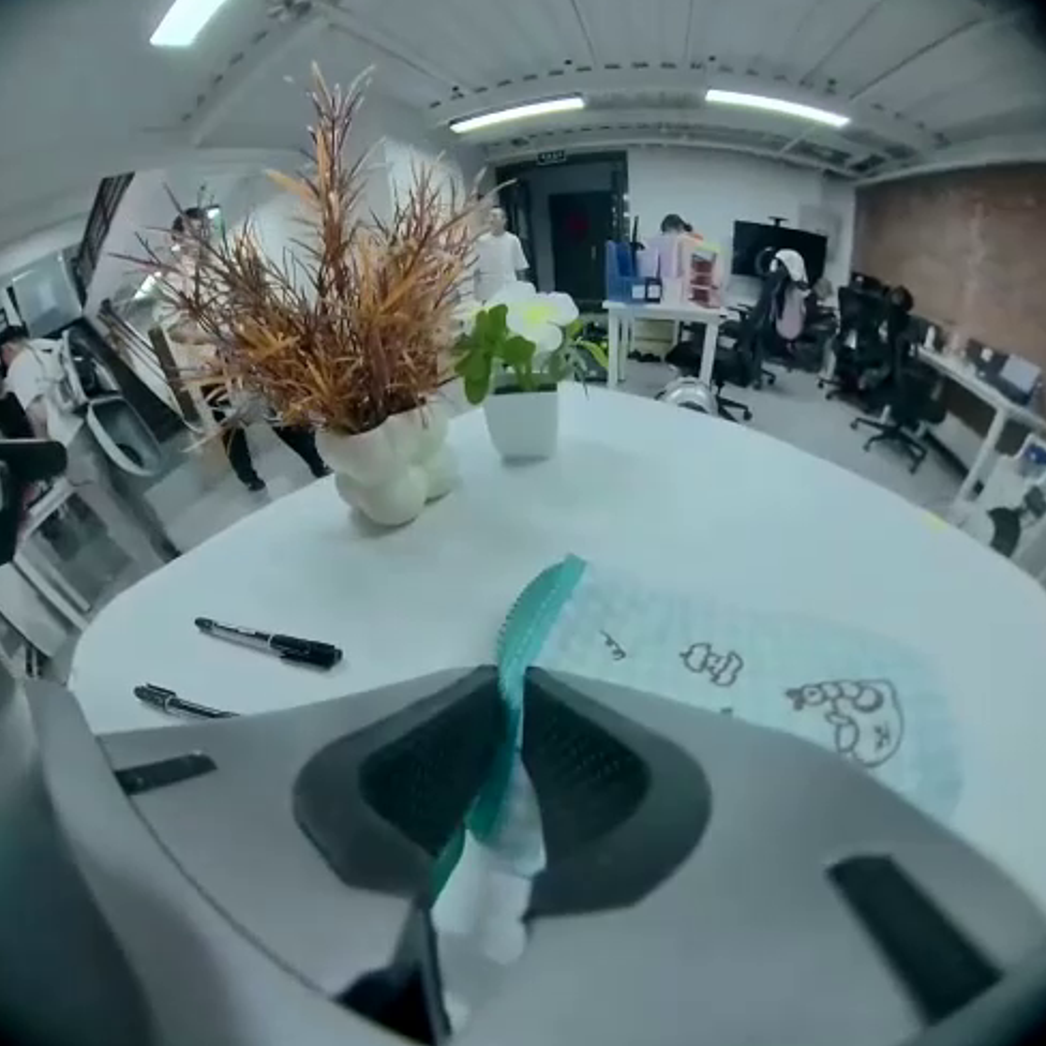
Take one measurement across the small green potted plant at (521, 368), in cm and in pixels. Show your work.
True span ≈ 11.7 cm
Endpoints: (489, 424), (565, 294)
Apparent span = √((565 - 489)² + (424 - 294)²) = 151 px
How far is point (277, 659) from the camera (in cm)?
16.2
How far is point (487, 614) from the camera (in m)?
0.178
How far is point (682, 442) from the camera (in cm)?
30.1
